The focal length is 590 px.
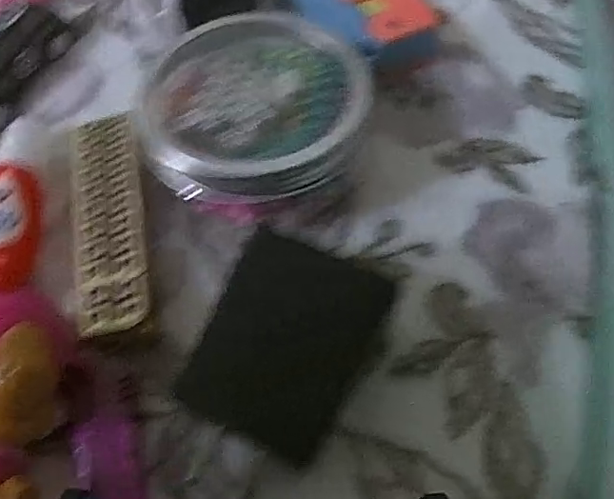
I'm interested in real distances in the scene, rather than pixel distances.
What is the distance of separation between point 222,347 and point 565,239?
0.118 meters

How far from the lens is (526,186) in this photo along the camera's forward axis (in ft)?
0.628

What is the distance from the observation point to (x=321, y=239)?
181 mm

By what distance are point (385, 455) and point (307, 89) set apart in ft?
0.351

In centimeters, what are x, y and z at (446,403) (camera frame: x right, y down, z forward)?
(4.0, 4.2, 15.7)

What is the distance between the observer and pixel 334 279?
142 mm

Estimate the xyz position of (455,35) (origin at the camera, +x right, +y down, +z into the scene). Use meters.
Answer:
(0.062, -0.090, 0.227)

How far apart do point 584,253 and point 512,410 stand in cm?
6.1

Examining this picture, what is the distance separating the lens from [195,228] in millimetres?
184

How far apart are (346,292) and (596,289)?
89 mm

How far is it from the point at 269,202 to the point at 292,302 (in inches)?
1.53

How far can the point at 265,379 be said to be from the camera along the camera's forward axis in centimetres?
13.4

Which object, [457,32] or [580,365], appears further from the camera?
[457,32]

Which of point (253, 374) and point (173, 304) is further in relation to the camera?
point (173, 304)

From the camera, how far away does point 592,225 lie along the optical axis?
18.4 centimetres

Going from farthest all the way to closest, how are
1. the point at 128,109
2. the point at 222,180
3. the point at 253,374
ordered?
the point at 128,109 > the point at 222,180 > the point at 253,374

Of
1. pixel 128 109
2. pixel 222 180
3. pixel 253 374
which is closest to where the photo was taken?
pixel 253 374

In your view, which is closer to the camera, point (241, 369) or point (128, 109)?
point (241, 369)

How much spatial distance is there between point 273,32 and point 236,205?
2.39 inches

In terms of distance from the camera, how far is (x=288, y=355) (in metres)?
0.135

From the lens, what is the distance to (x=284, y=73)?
0.175 meters

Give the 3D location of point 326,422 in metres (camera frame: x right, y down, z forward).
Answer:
(0.005, 0.039, 0.130)

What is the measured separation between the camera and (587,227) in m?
0.184
